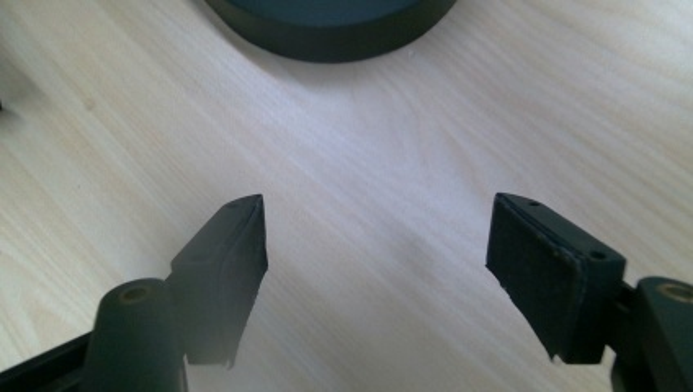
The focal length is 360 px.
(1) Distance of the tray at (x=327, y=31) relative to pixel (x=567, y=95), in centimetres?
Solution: The straight-line distance between pixel (x=567, y=95) and the tray at (x=327, y=31) is 11.8 centimetres.
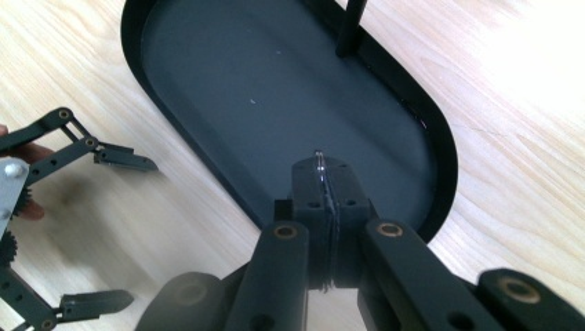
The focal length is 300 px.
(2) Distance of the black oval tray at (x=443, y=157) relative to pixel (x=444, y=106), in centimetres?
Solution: The straight-line distance between pixel (x=444, y=106) and the black oval tray at (x=443, y=157) is 4.9 centimetres.
